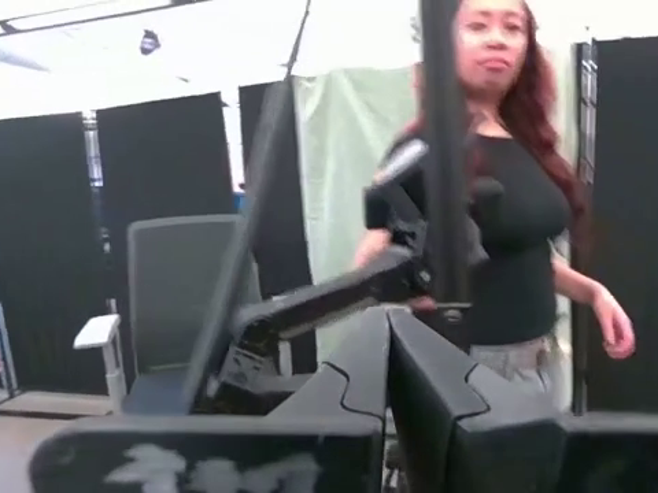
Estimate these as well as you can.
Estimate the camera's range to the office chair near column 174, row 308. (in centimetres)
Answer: 174.5 centimetres
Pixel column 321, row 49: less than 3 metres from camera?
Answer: Yes
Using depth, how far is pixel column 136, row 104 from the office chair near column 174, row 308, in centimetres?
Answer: 139.8 centimetres
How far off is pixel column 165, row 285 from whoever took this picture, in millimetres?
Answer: 1750 millimetres
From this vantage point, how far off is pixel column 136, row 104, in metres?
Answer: 2.532 metres
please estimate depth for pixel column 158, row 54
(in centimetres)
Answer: 246.9 centimetres
